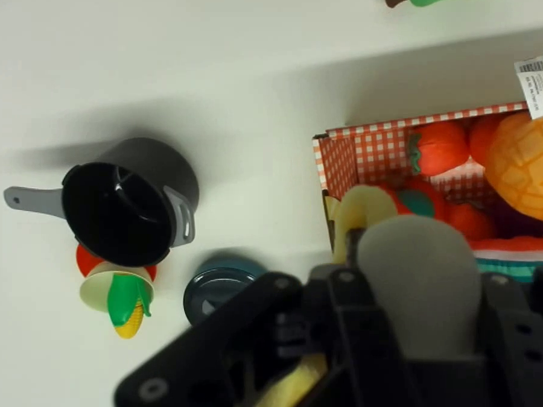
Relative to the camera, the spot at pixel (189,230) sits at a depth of 41.7cm.
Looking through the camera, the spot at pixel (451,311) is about 11.2cm away.
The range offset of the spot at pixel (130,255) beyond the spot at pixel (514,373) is 37.7cm.
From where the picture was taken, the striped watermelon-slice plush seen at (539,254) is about 35.8cm away.
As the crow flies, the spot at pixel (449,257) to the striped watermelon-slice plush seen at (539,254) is 28.3cm.
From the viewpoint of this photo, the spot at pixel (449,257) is 13.1cm away.
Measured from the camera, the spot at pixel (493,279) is 12.4cm away.
